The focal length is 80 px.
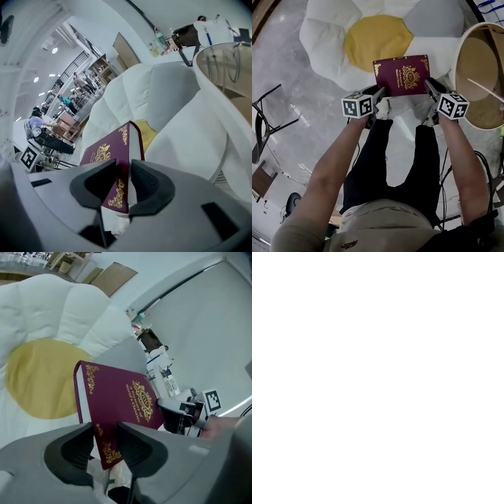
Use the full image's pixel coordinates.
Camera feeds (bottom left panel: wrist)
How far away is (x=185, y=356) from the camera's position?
0.980 meters

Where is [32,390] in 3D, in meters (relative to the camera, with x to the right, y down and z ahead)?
(-0.269, 0.037, 0.155)

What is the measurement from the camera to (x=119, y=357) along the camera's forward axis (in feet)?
1.555

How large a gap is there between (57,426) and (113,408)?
205 mm

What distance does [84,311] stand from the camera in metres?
0.345

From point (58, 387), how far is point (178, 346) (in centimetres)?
126.1

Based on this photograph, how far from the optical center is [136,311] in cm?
98.4

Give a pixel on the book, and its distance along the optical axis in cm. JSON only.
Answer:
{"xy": [117, 404], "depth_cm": 13.2}

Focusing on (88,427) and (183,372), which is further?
(183,372)

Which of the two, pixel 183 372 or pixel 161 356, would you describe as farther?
pixel 183 372

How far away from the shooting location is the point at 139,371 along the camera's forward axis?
50.3 cm

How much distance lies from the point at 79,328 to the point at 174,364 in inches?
43.61

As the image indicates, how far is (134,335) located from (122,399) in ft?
1.722

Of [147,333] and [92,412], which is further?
[147,333]

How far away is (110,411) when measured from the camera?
4.78 inches

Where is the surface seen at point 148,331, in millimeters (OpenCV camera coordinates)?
(310, -593, 1030)

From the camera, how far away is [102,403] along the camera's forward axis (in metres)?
0.118

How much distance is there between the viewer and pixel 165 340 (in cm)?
106.6
